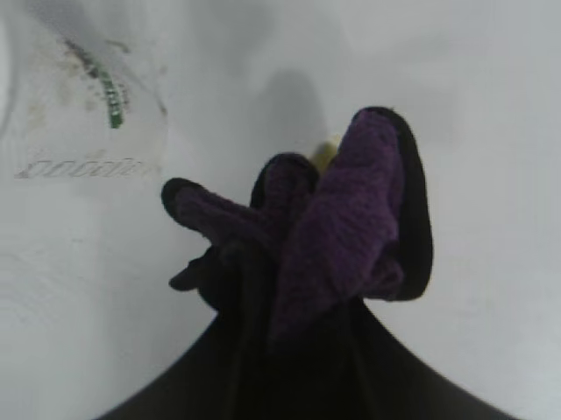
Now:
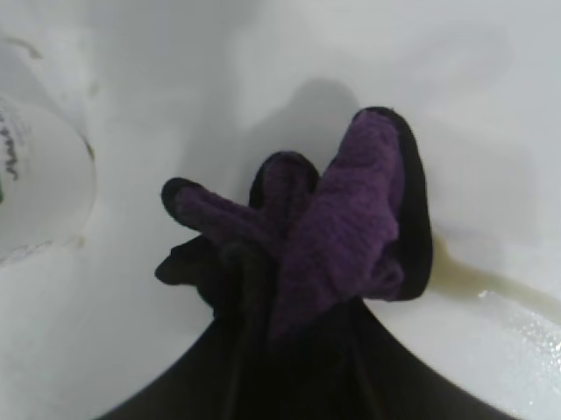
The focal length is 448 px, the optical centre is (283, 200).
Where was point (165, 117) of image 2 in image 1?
[210, 86]
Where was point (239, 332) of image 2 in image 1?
on the gripper
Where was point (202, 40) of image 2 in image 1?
[234, 36]
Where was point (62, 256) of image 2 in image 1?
[141, 181]
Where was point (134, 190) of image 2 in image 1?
[189, 134]
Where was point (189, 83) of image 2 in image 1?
[226, 63]
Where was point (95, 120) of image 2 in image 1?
[165, 90]
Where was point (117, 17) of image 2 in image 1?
[181, 24]
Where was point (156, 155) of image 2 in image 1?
[204, 111]
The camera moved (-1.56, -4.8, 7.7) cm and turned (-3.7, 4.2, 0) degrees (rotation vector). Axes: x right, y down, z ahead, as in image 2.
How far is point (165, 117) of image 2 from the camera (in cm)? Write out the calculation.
Same point in image 1: (210, 86)
Lens distortion: small
Corrected for the turn = (210, 86) rotated by (3.7, -4.2, 0) degrees = (174, 53)
Shift in y = 53 − 117 = -64 px
Pixels from centre = 53 − 200 = -147 px
Depth = (focal length × move down − pixels from centre × move ahead) ÷ shift = (448 × (-4.8) − (-147) × 7.7) ÷ (-64) = (-2150.4 − (-1131.9)) ÷ (-64) = -1018.5 ÷ (-64) = 15.9 cm
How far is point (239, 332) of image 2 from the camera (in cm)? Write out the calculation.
Same point in image 1: it moves with the camera, so can't triangulate
Depth ≈ 9.1 cm
